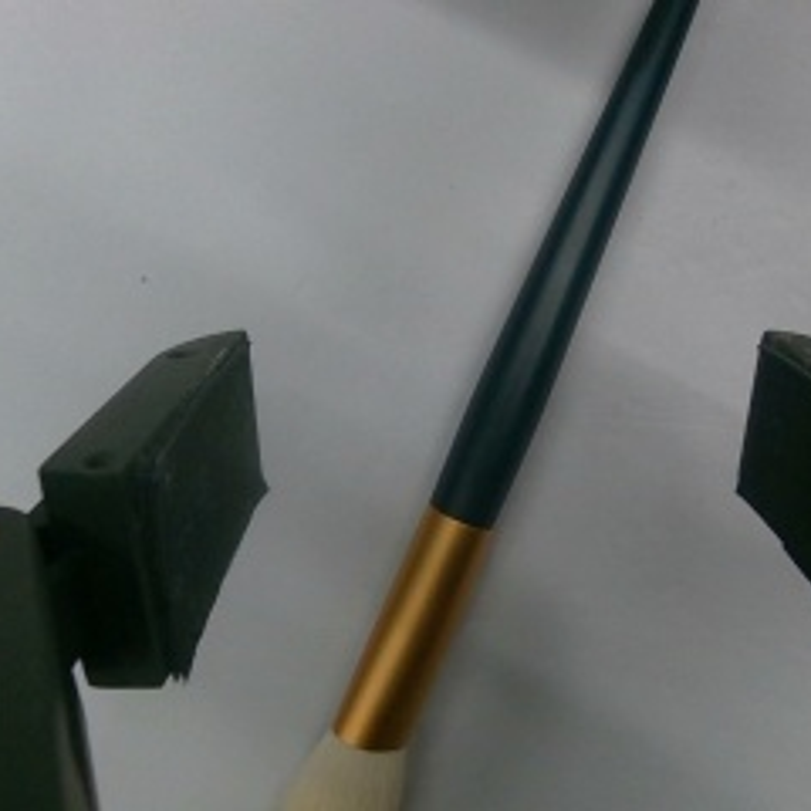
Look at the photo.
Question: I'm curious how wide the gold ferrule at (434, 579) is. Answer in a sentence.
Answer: Side to side, the width of the gold ferrule at (434, 579) is about 0.014 metres.

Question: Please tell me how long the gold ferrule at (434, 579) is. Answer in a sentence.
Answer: The longest visible dimension of the gold ferrule at (434, 579) is 0.046 metres.

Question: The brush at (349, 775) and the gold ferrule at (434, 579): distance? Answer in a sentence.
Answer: Taking depth into account, the brush at (349, 775) and the gold ferrule at (434, 579) are 0.040 metres apart.

